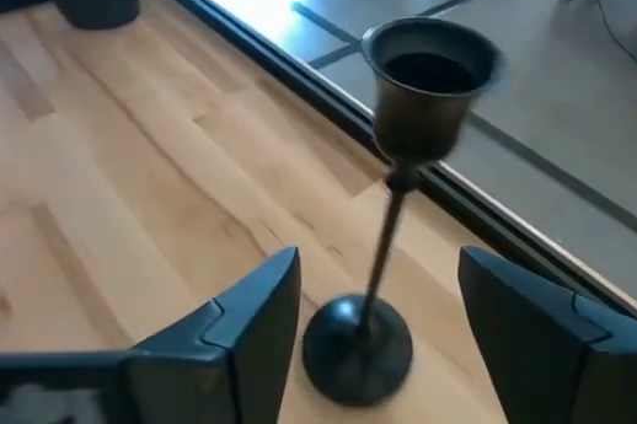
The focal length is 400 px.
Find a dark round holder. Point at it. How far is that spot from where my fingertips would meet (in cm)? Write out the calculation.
Where the fingertips would meet: pixel (389, 269), depth ≈ 10.9 cm
Dark round holder: pixel (357, 357), depth ≈ 23.4 cm
Ahead = object depth − fingertip depth = 23.4 − 10.9 = 12.5 cm
Right of the fingertips ≈ -0.7 cm
Down from the fingertips ≈ 7.3 cm
Total distance = √(ahead² + right² + down²) = √(12.5² + (-0.7)² + 7.3²) = 14.5 cm
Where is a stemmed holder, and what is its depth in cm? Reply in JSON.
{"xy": [433, 62], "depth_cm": 9.5}
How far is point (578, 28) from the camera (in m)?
2.246
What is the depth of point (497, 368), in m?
0.087
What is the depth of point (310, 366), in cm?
23.8
